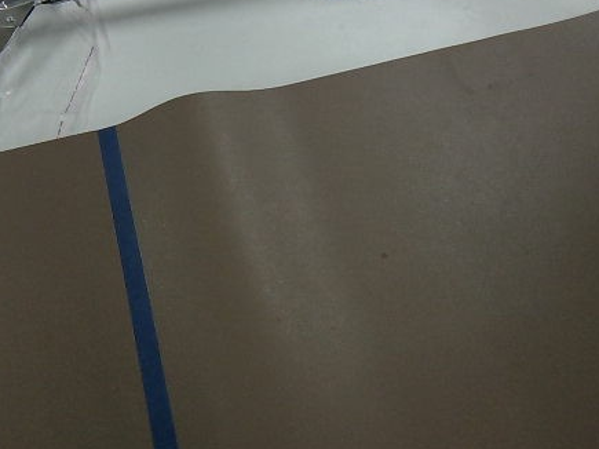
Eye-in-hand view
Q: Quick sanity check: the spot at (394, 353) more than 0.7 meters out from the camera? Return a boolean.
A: False
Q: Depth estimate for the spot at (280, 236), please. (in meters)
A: 0.324 meters
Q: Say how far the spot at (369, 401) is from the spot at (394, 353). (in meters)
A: 0.025 meters
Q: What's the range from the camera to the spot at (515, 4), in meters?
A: 0.544 meters
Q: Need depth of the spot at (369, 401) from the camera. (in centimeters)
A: 28.7 centimeters
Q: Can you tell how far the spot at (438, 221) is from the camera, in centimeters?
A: 32.8 centimeters
